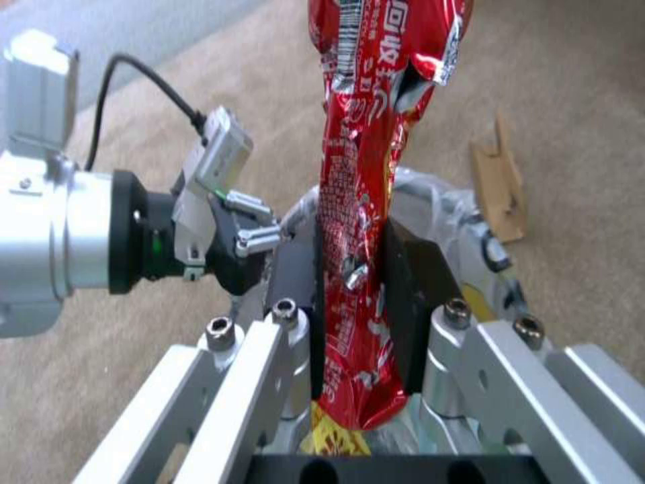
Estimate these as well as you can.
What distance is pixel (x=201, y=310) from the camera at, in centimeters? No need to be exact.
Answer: The camera is 66 centimeters from pixel (x=201, y=310).
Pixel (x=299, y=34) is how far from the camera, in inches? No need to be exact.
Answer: About 47 inches.
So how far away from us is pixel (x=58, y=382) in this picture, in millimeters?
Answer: It's roughly 652 millimeters from the lens.
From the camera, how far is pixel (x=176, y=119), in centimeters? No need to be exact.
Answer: Close to 109 centimeters.
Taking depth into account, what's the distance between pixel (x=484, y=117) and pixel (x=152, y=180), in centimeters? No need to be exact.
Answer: Just about 90 centimeters.
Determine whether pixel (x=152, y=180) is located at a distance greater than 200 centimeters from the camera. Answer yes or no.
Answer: No.
